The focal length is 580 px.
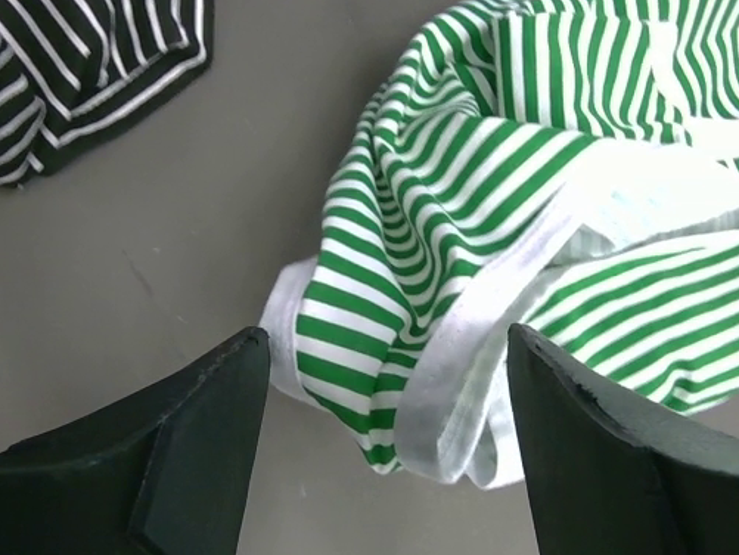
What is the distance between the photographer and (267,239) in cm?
23.3

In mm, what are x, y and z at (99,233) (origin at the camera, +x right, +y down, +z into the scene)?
(-100, -16, 214)

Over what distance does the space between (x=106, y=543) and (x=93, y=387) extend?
0.15 meters

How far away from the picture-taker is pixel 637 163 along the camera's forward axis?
0.19m

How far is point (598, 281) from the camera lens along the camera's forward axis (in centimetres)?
21.9

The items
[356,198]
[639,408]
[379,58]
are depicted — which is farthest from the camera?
[379,58]

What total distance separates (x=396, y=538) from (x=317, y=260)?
0.13m

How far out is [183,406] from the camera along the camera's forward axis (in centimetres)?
9.3

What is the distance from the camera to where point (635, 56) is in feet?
0.72

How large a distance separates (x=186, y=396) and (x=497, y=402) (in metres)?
0.10

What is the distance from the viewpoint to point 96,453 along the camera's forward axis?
0.07 metres

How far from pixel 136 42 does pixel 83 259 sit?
0.08m

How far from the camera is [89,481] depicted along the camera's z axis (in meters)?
0.06

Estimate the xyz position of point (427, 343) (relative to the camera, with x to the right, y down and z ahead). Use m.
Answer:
(0.015, 0.017, 0.150)

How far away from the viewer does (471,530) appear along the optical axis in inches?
9.22

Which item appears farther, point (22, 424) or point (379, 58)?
point (379, 58)

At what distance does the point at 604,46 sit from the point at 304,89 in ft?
0.41

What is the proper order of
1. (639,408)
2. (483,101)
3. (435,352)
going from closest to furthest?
(639,408), (435,352), (483,101)

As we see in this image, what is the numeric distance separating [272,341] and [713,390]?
183 mm

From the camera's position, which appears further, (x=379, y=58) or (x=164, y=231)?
(x=379, y=58)

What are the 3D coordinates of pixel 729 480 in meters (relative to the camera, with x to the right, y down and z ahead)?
(0.033, 0.018, 0.051)

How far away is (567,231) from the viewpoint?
0.563 feet
